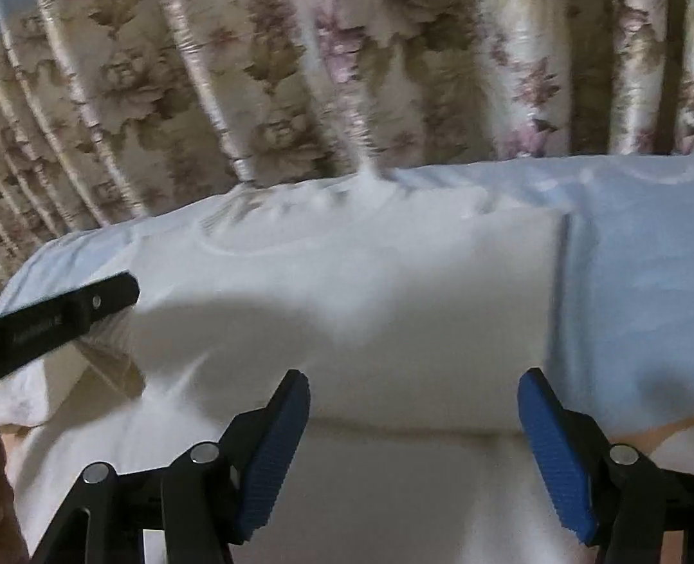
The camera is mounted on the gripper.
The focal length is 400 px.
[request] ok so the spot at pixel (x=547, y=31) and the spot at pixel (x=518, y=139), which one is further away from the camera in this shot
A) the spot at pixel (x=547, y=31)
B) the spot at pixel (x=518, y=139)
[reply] B
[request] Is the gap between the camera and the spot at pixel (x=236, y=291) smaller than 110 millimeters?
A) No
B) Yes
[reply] A
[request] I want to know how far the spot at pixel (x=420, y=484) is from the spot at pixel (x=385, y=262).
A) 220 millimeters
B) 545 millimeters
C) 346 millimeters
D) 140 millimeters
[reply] D
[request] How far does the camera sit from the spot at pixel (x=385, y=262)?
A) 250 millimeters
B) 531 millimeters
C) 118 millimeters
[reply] A
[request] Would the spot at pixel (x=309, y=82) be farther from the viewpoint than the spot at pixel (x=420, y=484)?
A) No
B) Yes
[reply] B
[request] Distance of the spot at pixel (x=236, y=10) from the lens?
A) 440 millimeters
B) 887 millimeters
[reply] A
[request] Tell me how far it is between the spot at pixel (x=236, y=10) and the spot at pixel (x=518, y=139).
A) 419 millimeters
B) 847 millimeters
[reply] A
